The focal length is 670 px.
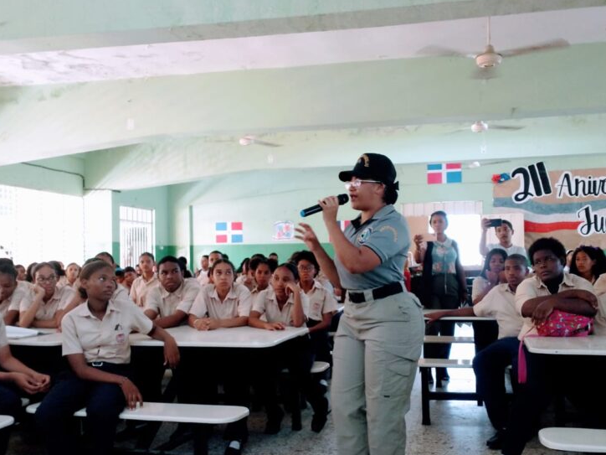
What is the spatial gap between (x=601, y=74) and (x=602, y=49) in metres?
0.24

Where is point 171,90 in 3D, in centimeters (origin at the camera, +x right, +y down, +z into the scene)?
(-146, -151, 749)

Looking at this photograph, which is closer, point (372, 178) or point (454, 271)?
point (372, 178)

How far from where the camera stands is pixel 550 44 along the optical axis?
5.37m

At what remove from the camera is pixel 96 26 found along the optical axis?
4127 millimetres

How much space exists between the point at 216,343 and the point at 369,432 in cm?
106

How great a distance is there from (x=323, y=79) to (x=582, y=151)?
4795 mm

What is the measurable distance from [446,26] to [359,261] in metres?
3.91

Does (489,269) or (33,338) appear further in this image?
(489,269)

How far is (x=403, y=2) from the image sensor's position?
374cm

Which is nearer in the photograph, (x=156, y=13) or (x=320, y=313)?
(x=156, y=13)

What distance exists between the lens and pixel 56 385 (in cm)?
328

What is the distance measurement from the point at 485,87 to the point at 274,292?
3443 millimetres

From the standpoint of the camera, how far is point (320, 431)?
419cm

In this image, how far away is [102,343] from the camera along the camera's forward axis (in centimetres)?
342

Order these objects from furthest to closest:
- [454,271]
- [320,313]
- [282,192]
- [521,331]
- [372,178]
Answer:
1. [282,192]
2. [454,271]
3. [320,313]
4. [521,331]
5. [372,178]

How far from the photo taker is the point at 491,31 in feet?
19.7

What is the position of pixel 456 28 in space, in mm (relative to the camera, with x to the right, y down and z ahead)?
(1355, -1748, 5952)

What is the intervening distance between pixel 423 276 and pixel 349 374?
344 centimetres

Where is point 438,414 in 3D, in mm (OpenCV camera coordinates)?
(948, 1309, 4642)

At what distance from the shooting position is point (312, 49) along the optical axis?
6.59 metres

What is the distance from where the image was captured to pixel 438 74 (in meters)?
6.79

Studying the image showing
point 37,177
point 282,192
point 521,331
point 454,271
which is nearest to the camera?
point 521,331
